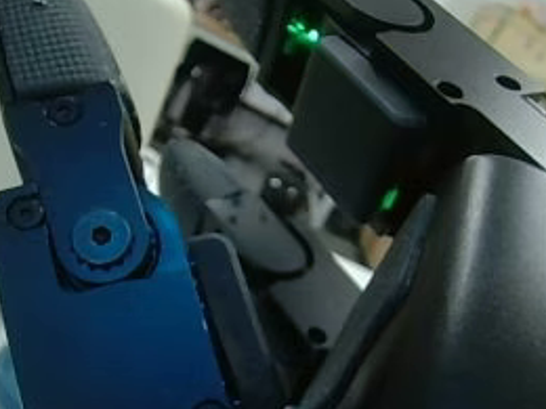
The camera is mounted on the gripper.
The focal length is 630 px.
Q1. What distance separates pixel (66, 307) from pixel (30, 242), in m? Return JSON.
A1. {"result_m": 0.01}

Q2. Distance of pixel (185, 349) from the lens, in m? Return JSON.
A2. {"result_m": 0.07}

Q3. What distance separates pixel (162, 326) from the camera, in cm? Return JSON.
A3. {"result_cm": 7}

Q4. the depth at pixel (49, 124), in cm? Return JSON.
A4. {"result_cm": 8}

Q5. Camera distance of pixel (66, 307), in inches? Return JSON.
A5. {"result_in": 3}

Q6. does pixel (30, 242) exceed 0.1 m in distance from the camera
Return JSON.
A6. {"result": false}

